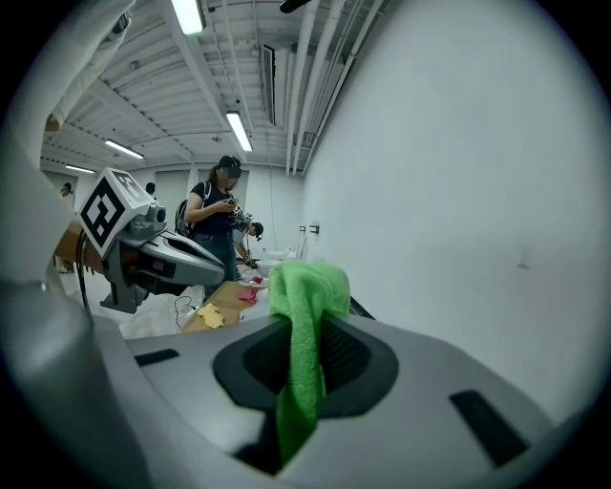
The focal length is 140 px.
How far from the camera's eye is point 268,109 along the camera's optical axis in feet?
5.011

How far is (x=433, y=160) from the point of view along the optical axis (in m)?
0.304

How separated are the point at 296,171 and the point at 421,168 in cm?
359.2

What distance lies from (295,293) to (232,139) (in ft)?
10.394

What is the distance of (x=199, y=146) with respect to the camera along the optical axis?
246.9 cm

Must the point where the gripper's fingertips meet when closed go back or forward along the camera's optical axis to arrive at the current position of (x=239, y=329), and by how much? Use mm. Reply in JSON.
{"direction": "back", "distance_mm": 38}

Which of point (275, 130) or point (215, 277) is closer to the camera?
point (215, 277)

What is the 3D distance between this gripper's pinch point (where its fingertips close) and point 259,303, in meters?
0.605

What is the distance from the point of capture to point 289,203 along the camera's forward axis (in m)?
3.510

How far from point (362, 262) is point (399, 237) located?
0.270m

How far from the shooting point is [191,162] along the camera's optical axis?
2.964 meters

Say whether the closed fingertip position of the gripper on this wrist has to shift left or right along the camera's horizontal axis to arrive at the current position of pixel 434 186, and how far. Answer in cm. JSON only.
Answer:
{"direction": "right", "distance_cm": 35.9}

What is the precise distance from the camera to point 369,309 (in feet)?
1.862

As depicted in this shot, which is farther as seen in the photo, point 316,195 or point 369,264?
point 316,195

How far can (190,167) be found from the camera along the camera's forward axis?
3074 millimetres

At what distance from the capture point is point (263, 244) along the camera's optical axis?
344.9 cm

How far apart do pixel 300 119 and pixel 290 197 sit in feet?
6.594

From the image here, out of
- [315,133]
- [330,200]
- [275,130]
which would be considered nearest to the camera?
[330,200]

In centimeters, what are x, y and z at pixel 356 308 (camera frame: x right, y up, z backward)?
(23.6, -33.3, -65.2)

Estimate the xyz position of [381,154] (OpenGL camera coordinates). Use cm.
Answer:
(33.6, 39.7, -56.5)

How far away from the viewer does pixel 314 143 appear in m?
2.060

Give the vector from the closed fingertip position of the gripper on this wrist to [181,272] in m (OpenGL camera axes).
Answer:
(-0.135, 0.017, -0.022)

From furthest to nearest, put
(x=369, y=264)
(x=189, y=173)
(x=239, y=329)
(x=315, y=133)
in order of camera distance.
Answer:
(x=189, y=173), (x=315, y=133), (x=369, y=264), (x=239, y=329)

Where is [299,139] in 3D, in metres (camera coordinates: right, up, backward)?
(-0.145, 1.578, -1.992)

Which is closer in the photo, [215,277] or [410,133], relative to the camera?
[215,277]

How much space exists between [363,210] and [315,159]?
6.078 ft

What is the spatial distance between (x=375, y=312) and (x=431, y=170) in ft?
1.799
